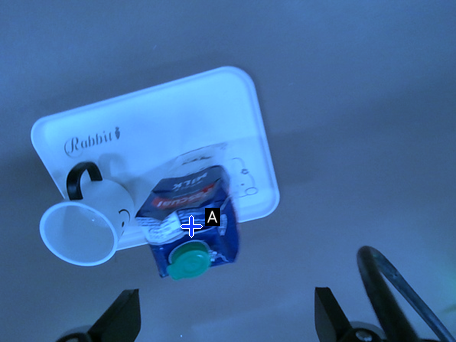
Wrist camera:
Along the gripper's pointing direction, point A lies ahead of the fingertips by four inches.
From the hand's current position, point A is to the left.
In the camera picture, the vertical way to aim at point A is up.
